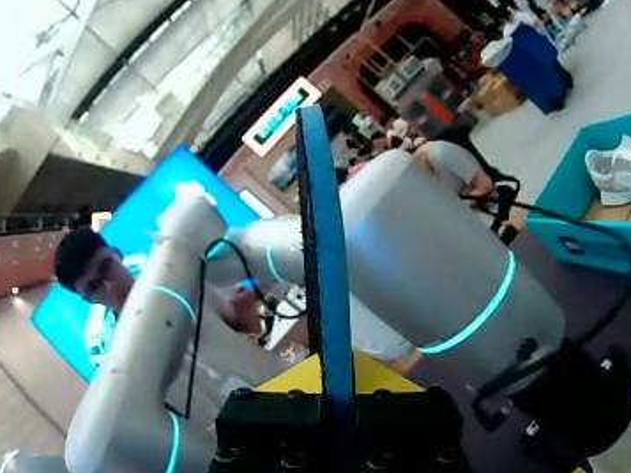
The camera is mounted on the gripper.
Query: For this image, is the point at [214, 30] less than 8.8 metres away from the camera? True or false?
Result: true
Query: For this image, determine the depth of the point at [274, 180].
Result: about 6.74 metres
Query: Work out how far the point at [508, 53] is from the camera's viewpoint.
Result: about 2.83 metres
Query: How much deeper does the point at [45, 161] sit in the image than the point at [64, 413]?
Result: about 2.03 metres
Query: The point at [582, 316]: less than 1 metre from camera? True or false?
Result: true
